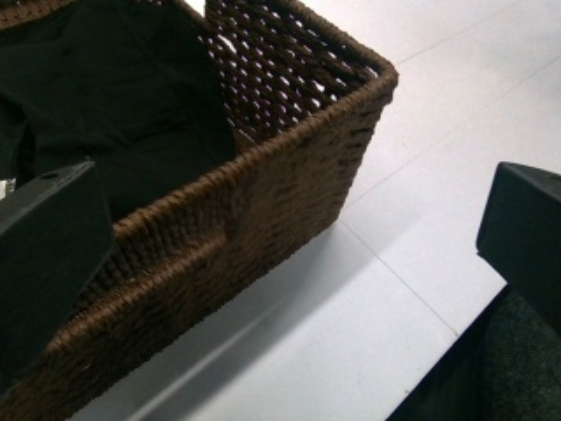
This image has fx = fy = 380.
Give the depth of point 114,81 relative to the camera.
~26.1 cm
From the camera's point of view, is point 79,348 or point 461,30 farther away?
point 461,30
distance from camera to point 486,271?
~26.2 cm
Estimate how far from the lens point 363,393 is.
~20.6 cm
